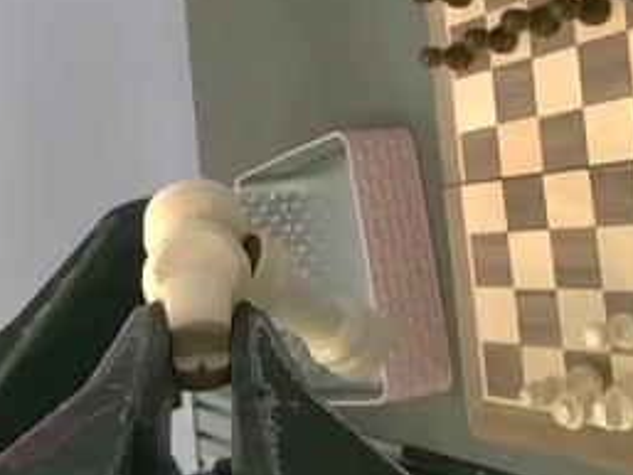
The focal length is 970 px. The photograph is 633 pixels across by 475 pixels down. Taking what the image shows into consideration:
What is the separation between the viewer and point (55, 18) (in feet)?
2.97

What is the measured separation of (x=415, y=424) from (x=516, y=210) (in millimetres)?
202

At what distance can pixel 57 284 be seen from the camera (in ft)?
0.68

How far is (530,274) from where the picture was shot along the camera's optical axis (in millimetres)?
508

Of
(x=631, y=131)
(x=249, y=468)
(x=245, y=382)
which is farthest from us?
(x=631, y=131)

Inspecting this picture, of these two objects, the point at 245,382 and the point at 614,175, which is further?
the point at 614,175

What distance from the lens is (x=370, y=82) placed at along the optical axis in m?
0.66

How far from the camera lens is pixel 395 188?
0.61 meters

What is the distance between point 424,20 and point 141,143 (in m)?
0.42

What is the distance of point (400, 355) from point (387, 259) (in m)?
0.06

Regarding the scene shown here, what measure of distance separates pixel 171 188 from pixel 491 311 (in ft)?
1.31

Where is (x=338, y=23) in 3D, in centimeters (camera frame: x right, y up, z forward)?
(1.5, 15.4, 68.9)

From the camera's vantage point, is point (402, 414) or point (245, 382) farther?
point (402, 414)

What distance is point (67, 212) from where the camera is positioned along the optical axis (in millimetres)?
905

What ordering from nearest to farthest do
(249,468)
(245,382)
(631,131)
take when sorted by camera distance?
(249,468)
(245,382)
(631,131)

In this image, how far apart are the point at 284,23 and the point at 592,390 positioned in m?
0.41

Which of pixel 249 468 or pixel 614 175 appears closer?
pixel 249 468

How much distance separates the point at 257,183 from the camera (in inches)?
29.36

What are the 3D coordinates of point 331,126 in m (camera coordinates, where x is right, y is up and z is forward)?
(0.010, 0.082, 0.711)

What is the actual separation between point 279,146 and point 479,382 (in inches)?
11.87

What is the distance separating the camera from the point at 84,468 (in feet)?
0.28

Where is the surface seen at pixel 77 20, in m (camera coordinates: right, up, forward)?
(-0.233, 0.211, 0.914)

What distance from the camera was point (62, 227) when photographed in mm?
902
